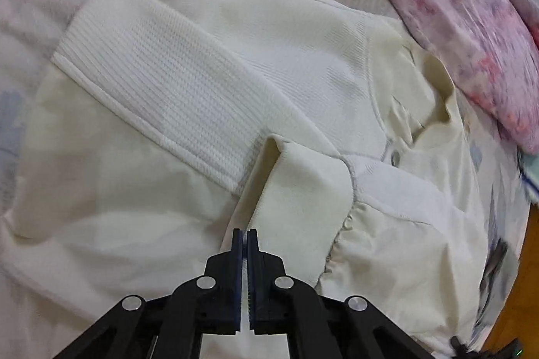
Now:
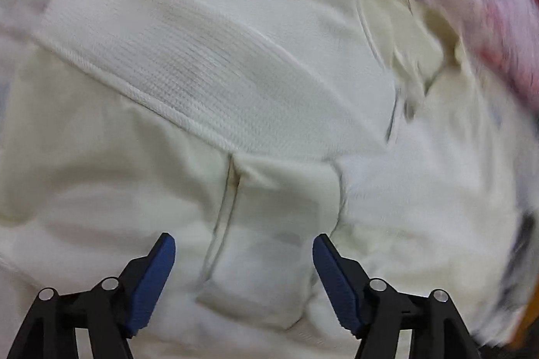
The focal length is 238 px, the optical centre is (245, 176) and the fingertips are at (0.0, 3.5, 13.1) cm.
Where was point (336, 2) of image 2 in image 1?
[347, 53]
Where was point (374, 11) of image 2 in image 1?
[380, 65]
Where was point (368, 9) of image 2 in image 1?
[374, 63]
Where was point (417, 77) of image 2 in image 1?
[408, 129]
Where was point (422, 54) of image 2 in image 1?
[414, 107]
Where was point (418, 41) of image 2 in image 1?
[412, 94]
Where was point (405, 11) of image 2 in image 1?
[407, 63]
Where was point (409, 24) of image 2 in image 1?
[406, 77]
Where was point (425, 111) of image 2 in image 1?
[410, 157]
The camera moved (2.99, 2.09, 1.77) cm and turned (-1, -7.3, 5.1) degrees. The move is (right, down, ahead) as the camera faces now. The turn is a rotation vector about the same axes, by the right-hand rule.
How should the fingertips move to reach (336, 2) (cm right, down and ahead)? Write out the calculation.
Match in image 1: (347, 53)
Lens distortion: too large to triangulate
Estimated depth ≈ 14.2 cm
Right of the camera ≈ 7.3 cm
Down from the camera ≈ -13.9 cm
Offset = (right, down, depth) - fingertips = (7.3, -13.9, 14.2) - (0.0, 3.5, 13.1) = (7.3, -17.4, 1.1) cm
Would the fingertips close on that exact spot? no
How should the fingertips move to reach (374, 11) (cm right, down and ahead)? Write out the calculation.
Match in image 1: (380, 65)
Lens distortion: too large to triangulate
Estimated depth ≈ 14.9 cm
Right of the camera ≈ 11.4 cm
Down from the camera ≈ -14.6 cm
Offset = (right, down, depth) - fingertips = (11.4, -14.6, 14.9) - (0.0, 3.5, 13.1) = (11.4, -18.1, 1.8) cm
Would the fingertips close on that exact spot? no
